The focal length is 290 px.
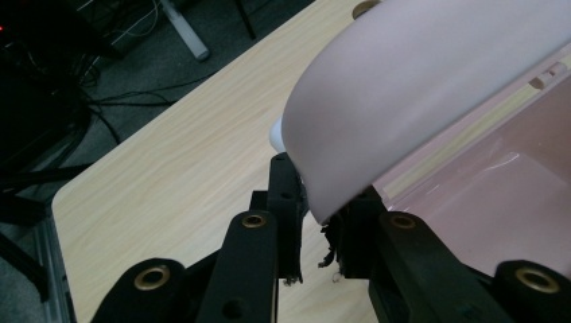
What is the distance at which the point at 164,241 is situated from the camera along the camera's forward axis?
35.9cm

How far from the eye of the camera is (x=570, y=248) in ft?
0.83

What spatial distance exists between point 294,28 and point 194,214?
31.1cm

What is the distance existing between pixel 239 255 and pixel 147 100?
1.49 m

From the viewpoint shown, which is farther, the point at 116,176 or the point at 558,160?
the point at 116,176

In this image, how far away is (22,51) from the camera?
1433mm

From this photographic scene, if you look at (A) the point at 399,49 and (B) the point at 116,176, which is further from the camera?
(B) the point at 116,176

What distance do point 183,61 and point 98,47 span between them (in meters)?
0.36

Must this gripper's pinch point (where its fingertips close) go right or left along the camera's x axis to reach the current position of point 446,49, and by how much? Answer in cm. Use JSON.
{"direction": "right", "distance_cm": 2.2}

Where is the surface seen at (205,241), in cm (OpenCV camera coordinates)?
(-9.3, 9.6, 34.5)

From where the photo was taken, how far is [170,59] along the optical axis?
4.747ft

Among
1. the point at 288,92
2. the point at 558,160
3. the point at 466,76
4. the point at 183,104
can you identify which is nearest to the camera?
the point at 466,76

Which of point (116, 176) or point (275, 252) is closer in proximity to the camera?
point (275, 252)

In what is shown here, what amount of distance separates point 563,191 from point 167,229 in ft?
1.39

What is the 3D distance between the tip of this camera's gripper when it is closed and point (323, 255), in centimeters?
21.6

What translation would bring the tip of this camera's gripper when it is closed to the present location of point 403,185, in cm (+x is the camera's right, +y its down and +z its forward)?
(11.9, 2.0, 20.4)

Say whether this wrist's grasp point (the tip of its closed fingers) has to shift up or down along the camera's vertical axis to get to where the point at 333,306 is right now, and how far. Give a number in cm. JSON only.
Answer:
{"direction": "down", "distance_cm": 13.6}

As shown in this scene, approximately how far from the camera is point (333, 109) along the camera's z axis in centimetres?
7.0

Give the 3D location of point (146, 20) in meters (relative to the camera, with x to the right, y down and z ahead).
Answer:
(-0.772, -0.786, 1.621)

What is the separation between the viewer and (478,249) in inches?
10.64

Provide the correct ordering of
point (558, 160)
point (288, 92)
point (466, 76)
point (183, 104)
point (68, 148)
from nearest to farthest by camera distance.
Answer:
point (466, 76) < point (558, 160) < point (288, 92) < point (183, 104) < point (68, 148)

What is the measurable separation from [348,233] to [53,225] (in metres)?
1.53

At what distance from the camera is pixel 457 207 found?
289 millimetres

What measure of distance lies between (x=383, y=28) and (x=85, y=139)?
1628mm

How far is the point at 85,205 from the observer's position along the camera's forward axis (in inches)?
16.30

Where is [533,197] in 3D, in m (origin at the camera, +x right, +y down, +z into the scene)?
(0.239, 0.035, 0.276)

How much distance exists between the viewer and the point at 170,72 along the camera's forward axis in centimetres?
141.1
